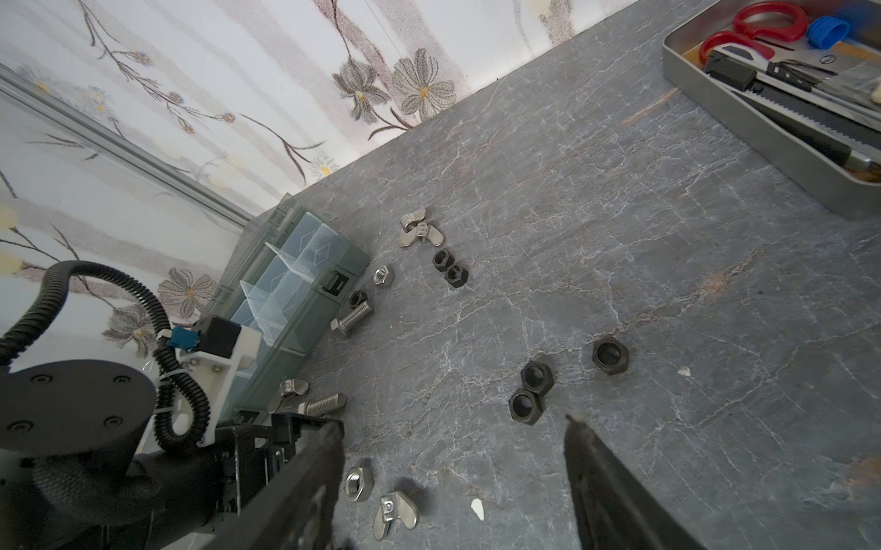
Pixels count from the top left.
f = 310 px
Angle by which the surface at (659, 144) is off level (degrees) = 0 deg
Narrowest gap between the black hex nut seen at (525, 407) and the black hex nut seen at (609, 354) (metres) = 0.045 meters
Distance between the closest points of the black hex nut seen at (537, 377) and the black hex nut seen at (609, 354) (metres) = 0.030 meters
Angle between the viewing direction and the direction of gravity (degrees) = 45 deg
